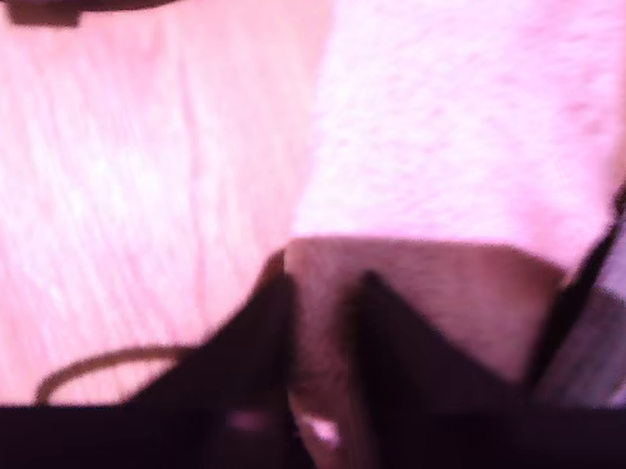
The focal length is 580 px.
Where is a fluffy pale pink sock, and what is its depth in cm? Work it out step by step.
Position in the image: (469, 83)
Endpoints: (331, 34), (623, 66)
Apparent span = √((623 - 331)² + (66 - 34)²) = 294 px
Actual span ≈ 8.6 cm
Distance = focal length · actual span / apparent span = 580 · 8.6 / 294 = 17.0 cm
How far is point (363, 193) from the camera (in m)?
0.152
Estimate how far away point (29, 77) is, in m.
0.155
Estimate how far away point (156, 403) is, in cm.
7.8
